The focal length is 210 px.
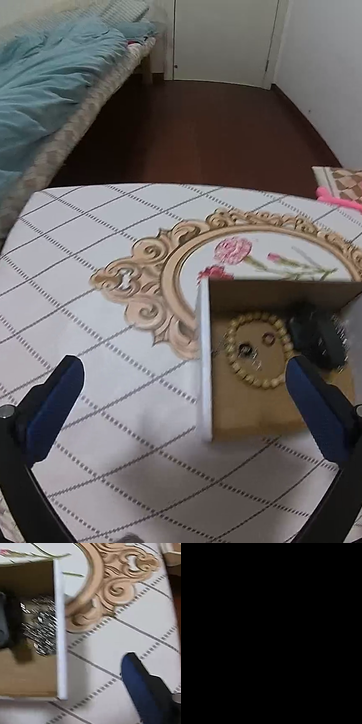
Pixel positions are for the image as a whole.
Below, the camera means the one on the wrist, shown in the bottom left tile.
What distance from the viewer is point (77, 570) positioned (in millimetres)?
257

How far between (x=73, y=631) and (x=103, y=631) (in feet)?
0.112

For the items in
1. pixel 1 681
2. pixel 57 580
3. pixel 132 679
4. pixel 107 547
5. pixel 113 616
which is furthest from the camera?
pixel 107 547

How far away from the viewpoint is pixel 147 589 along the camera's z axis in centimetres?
25.4

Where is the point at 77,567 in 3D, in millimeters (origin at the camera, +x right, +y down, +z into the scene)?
(-16, -83, 258)

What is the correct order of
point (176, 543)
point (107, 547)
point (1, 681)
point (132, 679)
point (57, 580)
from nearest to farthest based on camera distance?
point (132, 679), point (57, 580), point (1, 681), point (107, 547), point (176, 543)

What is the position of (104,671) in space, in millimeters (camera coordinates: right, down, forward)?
(15, 41, 227)

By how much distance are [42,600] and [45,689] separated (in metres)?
0.101

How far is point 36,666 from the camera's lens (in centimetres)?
22.3

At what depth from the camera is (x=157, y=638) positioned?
239mm

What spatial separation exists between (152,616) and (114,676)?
0.082m

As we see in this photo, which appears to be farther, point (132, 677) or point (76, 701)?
point (76, 701)

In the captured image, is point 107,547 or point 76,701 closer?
point 76,701

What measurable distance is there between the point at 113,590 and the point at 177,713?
0.641 feet

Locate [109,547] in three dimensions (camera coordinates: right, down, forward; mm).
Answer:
(29, -114, 268)

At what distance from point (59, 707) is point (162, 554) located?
527 millimetres

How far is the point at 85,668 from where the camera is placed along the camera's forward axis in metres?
0.227

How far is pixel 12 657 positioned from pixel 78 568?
13.5 cm

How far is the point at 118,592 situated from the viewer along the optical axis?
0.252 metres

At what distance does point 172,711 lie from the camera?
0.078 metres

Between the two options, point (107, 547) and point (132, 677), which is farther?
point (107, 547)

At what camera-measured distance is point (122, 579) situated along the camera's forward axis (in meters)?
0.256

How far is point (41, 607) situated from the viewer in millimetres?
237
